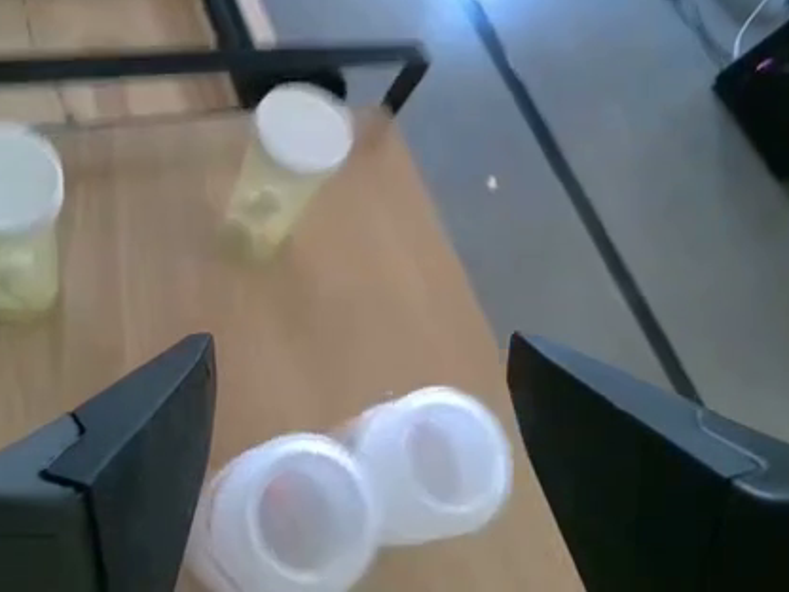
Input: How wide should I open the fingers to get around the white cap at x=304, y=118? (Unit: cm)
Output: 2.6
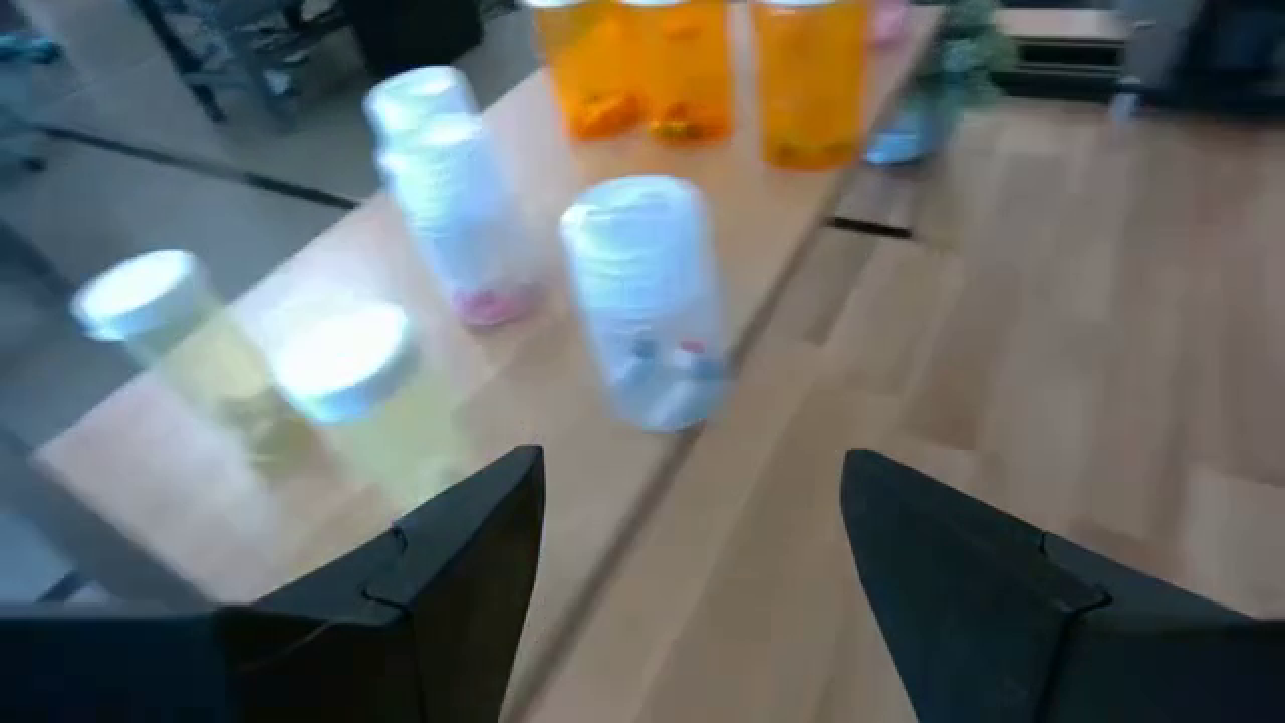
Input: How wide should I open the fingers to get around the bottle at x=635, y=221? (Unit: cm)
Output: 3.4
